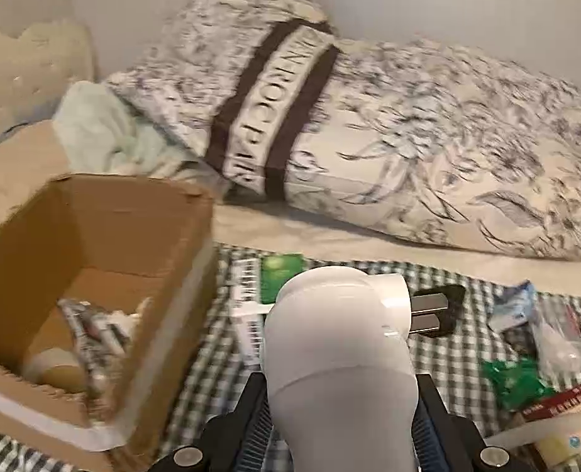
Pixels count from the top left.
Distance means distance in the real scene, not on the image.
1. What is the Euclidean distance between the point at (558, 440) and the point at (474, 121)? Reply in plain English.
That's roughly 0.483 m.
2. Judging from the image, how far is the point at (44, 79) from the point at (60, 338)? Reply in plain English.
Around 1.209 m, point to point.
3. How far away does the point at (44, 79) sit from the point where this was shot? Reply in plain English.
It's 1.144 m away.
